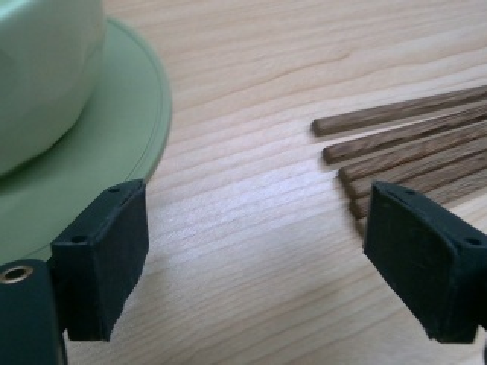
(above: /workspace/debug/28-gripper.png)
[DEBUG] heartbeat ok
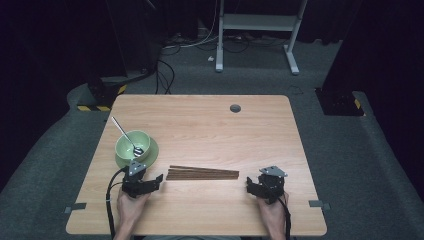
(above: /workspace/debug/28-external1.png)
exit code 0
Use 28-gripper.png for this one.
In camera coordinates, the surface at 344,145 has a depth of 14.2 centimetres.
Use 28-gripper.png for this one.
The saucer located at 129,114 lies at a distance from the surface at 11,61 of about 6.8 centimetres.
